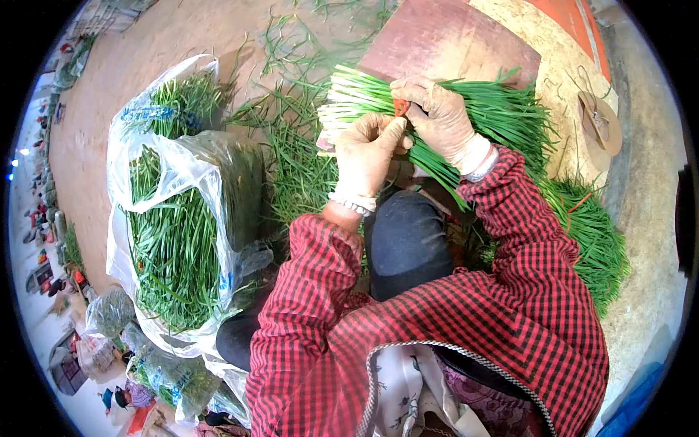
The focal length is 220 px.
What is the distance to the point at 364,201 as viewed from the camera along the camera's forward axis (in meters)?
0.262

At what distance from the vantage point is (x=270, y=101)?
0.655 metres

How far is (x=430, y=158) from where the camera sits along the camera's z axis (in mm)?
310

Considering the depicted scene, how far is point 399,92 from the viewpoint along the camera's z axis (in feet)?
0.808

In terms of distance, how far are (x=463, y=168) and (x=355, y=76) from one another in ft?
0.663

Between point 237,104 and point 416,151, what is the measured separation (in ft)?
2.348

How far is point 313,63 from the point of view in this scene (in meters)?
0.601

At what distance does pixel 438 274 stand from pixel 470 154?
0.554 ft

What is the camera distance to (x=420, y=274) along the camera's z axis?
0.952ft

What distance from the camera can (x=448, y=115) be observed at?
0.218 metres

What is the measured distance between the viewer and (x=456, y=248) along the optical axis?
702 mm

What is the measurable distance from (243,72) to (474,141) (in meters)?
0.828

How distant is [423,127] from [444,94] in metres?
0.052

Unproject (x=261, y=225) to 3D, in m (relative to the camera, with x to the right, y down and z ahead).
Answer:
(-0.325, 0.015, 0.759)

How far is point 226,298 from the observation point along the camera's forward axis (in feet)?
1.364

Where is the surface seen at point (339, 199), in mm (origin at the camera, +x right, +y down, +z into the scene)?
(-16, -27, 268)

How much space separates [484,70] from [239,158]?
2.106 ft

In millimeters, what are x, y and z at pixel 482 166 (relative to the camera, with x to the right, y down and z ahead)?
(163, -69, 239)
